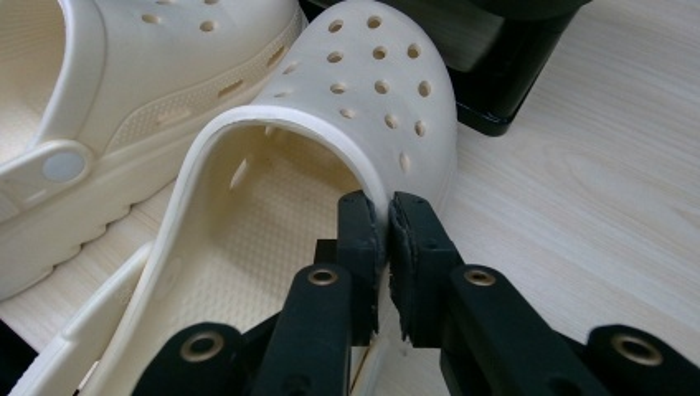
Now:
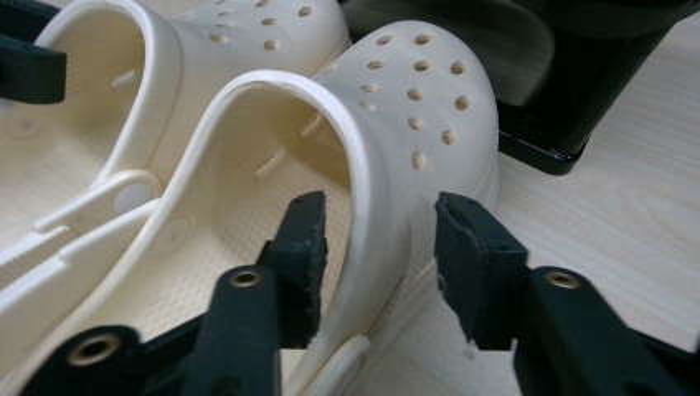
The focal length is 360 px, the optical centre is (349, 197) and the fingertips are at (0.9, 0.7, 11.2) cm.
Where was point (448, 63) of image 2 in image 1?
[404, 46]
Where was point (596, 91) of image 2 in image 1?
[522, 63]
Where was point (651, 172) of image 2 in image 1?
[573, 132]
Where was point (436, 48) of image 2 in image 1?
[389, 31]
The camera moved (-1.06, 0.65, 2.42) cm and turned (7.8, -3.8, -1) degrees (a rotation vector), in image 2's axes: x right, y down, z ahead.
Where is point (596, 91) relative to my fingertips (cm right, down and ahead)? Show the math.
Match in image 1: (522, 63)
Lens distortion: small
Without the rotation = (522, 63) rotated by (-7.8, 3.8, 1) degrees = (547, 116)
Shift in x = 547 - 596 = -49 px
Pixels from centre = 547 - 349 = 198 px
Depth = (focal length · move right - pixels from centre · move ahead) / shift = (360 · (-1.06) - 198 · 2.42) / (-49) = (-381.6 - 479.16) / (-49) = -860.76 / (-49) = 17.6 cm
Right of the camera = (x - centre x) · depth / focal length = (596 - 349) · 17.6 / 360 = 12.1 cm
Down from the camera = (y - centre y) · depth / focal length = (91 - 197) · 17.6 / 360 = -5.2 cm
Offset = (right, down, depth) - fingertips = (12.1, -5.2, 17.6) - (0.9, 0.7, 11.2) = (11.2, -5.9, 6.4) cm
Would closing now pinch that exact spot? no
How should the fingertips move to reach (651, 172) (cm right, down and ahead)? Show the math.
Match in image 1: (573, 132)
Lens distortion: small
Without the rotation = (573, 132) rotated by (-7.8, 3.8, 1) degrees = (605, 184)
Shift in x = 605 - 651 = -46 px
Pixels from centre = 605 - 349 = 256 px
Depth = (focal length · move right - pixels from centre · move ahead) / shift = (360 · (-1.06) - 256 · 2.42) / (-46) = (-381.6 - 619.52) / (-46) = -1001.12 / (-46) = 21.8 cm
Right of the camera ≈ 18.5 cm
Down from the camera ≈ -1.5 cm
Offset = (right, down, depth) - fingertips = (18.5, -1.5, 21.8) - (0.9, 0.7, 11.2) = (17.6, -2.2, 10.6) cm
Would closing now pinch that exact spot? no
